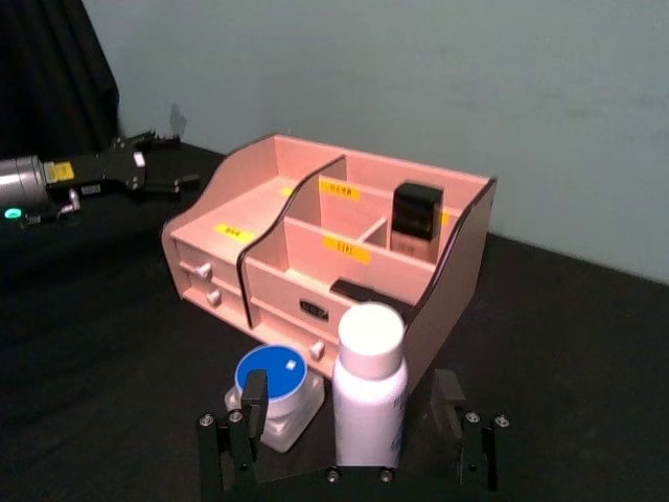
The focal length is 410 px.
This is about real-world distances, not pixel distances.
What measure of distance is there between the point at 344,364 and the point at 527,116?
1.319ft

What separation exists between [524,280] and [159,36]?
2.632 ft

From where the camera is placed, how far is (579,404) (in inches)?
13.22

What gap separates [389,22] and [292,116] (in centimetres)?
23.4

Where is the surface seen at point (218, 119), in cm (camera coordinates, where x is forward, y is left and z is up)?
(82.1, 22.6, 26.3)

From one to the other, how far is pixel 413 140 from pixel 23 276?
1.784 ft

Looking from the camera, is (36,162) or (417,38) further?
(417,38)

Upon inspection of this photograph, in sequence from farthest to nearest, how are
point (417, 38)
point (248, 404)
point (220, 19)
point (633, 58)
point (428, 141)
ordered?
point (220, 19)
point (428, 141)
point (417, 38)
point (633, 58)
point (248, 404)

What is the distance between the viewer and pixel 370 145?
63.2 centimetres

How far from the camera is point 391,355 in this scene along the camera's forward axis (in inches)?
8.39

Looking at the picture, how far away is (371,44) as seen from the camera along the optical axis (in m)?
0.552

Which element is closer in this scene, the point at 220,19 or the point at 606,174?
the point at 606,174

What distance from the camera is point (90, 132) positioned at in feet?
3.279

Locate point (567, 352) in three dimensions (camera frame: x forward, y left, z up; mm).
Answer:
(381, -219, -95)

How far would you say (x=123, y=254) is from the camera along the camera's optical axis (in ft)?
1.809

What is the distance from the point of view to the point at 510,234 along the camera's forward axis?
56.0 cm

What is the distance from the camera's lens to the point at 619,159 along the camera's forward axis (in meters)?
0.443

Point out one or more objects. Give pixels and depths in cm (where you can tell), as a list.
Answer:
- jar [273, 382]
- cleanser [368, 382]: 22.1 cm
